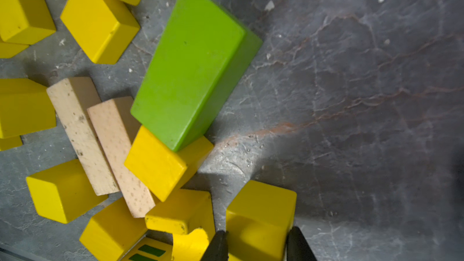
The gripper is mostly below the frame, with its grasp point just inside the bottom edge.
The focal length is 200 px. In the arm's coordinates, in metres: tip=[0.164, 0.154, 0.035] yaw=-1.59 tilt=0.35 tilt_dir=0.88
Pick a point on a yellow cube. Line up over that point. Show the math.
Yellow cube: pixel (260, 211)
Going straight down, the gripper lands at: (256, 245)
Error right in the image: about 0.002 m
Error up in the image: about 0.016 m
Image right, in the arm's axes = (cos(yaw), sin(yaw)) = (cos(-1.59), sin(-1.59)) = (-0.019, -1.000)
Image up, in the arm's axes = (-sin(yaw), cos(yaw)) = (1.000, -0.019)
Move = error right * image right + error up * image up = 0.002 * (-0.019, -1.000) + 0.016 * (1.000, -0.019) = (0.016, -0.002) m
New position = tip + move = (0.164, 0.154) + (0.016, -0.002) = (0.180, 0.152) m
Length of the move = sqrt(0.016^2 + (-0.002)^2) = 0.016 m
Lined up to begin with (within 0.02 m)? 0.016 < 0.02, so yes
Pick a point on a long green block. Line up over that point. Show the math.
Long green block: pixel (208, 47)
Going straight down, the gripper lands at: (256, 245)
Error right in the image: about -0.019 m
Error up in the image: about 0.085 m
Image right, in the arm's axes = (cos(yaw), sin(yaw)) = (cos(-1.59), sin(-1.59)) = (-0.019, -1.000)
Image up, in the arm's axes = (-sin(yaw), cos(yaw)) = (1.000, -0.019)
Move = error right * image right + error up * image up = -0.019 * (-0.019, -1.000) + 0.085 * (1.000, -0.019) = (0.085, 0.017) m
New position = tip + move = (0.164, 0.154) + (0.085, 0.017) = (0.249, 0.171) m
Length of the move = sqrt(0.085^2 + 0.017^2) = 0.087 m
Lined up to begin with (within 0.02 m)? 0.087 >= 0.02, so no
